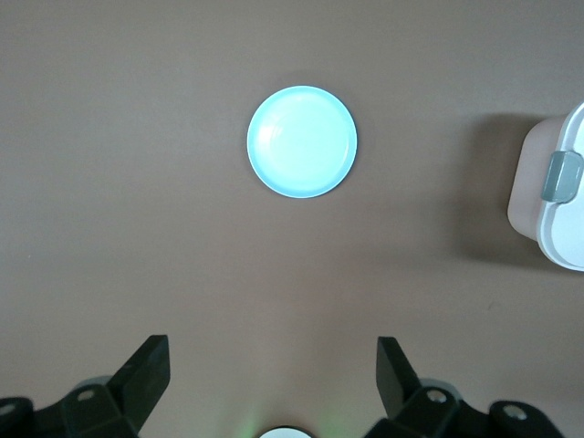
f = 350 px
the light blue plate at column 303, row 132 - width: 184 mm
